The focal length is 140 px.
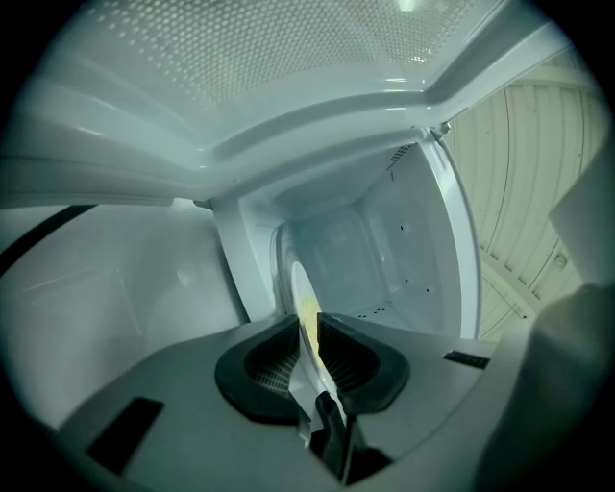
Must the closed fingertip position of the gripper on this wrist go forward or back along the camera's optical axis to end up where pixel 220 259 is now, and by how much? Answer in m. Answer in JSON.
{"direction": "forward", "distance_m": 0.027}

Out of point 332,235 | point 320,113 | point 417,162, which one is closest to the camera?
point 320,113

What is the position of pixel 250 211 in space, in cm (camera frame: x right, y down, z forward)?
(-5.7, -3.1, 13.3)

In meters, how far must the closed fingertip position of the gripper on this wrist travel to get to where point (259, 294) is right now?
0.052

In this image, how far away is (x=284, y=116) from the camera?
0.204 feet

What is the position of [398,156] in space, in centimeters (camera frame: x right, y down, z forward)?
(9.7, -9.6, 12.8)

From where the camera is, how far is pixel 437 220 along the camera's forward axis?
119mm

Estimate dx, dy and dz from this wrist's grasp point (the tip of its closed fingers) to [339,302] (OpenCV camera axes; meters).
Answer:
(0.076, 0.105, 0.263)

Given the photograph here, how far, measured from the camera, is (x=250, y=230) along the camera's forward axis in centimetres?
12.5

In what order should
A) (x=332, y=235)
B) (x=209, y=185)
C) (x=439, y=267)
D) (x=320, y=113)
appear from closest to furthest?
(x=320, y=113) → (x=209, y=185) → (x=439, y=267) → (x=332, y=235)

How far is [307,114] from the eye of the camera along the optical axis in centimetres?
6.3

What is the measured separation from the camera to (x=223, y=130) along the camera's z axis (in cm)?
5.7

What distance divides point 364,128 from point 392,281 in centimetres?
32.9

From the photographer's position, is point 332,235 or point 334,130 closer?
point 334,130

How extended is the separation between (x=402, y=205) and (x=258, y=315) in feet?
0.751

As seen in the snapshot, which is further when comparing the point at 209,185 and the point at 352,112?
the point at 209,185

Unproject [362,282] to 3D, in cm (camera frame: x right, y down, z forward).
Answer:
(14.3, 10.1, 36.5)

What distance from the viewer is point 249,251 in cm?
11.8

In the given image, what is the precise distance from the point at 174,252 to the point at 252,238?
6.5 centimetres

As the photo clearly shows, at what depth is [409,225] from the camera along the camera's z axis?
0.630ft

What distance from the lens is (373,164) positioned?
0.143 m

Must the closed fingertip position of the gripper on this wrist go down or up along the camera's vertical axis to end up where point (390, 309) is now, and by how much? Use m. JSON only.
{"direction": "down", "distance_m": 0.111}

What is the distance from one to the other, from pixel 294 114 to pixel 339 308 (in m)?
0.408

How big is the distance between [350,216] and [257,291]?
30.5cm

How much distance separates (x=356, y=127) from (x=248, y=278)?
14.4cm

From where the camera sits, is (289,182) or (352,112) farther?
(289,182)

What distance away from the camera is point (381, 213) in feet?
0.870
